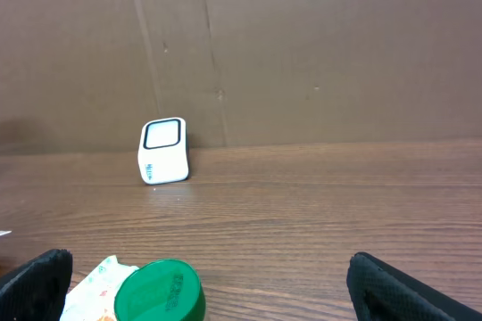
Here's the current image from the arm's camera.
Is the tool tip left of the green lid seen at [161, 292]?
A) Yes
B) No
B
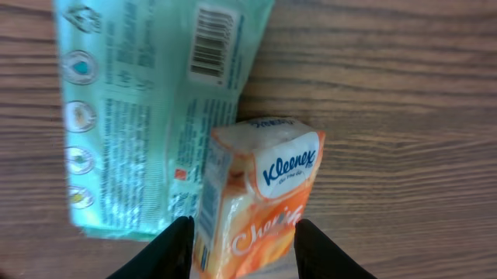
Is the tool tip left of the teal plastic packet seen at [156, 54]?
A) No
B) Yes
A
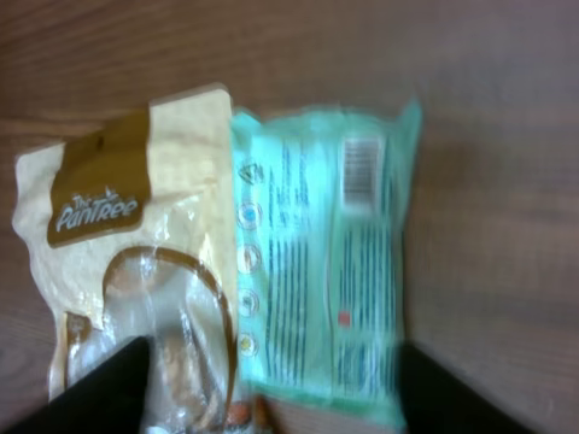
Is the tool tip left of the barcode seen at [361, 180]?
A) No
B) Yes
B
